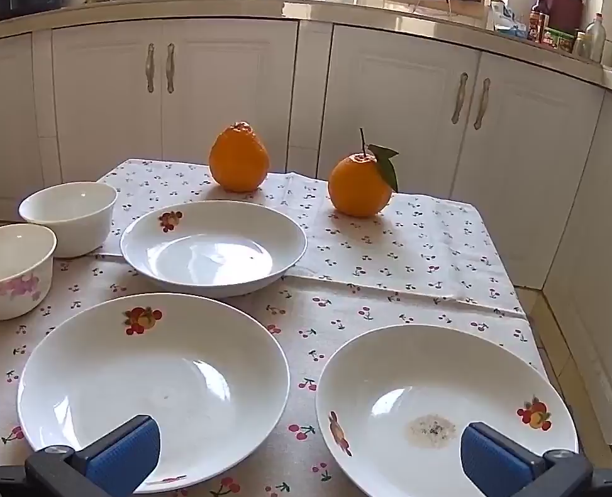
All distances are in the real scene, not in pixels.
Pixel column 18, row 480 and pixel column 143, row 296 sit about 294 mm from each other.
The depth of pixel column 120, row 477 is 95 mm.
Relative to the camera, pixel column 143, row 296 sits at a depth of 353 mm.
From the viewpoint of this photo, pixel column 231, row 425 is 286 mm away.
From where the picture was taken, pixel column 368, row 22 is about 1059 mm away.
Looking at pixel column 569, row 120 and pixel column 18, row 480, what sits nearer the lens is pixel column 18, row 480.
